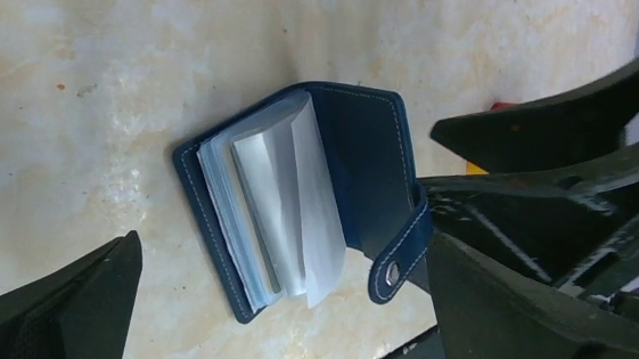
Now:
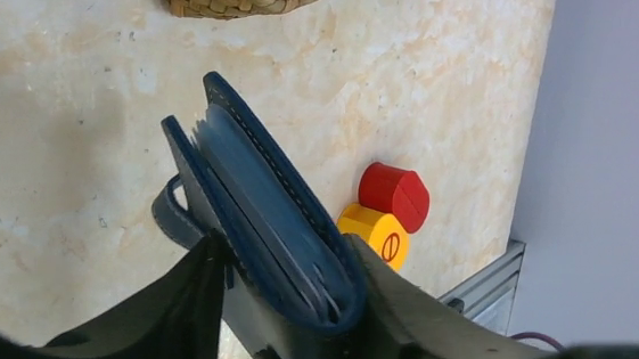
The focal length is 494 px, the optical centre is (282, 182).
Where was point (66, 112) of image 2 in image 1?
[276, 20]
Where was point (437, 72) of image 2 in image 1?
[547, 19]
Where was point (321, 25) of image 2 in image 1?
out of view
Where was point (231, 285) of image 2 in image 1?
moved
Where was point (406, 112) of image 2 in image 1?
[522, 55]
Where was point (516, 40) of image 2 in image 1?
out of view
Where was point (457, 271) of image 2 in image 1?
hidden
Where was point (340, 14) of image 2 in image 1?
out of view
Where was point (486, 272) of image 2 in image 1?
hidden
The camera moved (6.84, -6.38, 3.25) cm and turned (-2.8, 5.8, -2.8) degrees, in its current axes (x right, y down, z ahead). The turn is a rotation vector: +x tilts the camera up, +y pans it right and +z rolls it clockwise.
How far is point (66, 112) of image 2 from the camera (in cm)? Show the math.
Same point in image 1: (276, 20)
Lens distortion: small
With the camera's turn undone = (276, 20) rotated by (2.8, -5.8, 2.8) degrees = (234, -10)
Parallax in x = 234 - 66 = 168 px
Pixels from centre = 234 - 282 = -48 px
Depth = (focal length * move right - pixels from centre * move ahead) / parallax = (494 * 6.84 - (-48) * 3.25) / 168 = (3378.96 - (-156)) / 168 = 3534.96 / 168 = 21.0 cm
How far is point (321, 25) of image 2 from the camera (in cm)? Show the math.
Same point in image 1: out of view, so can't triangulate
Depth ≈ 31.0 cm
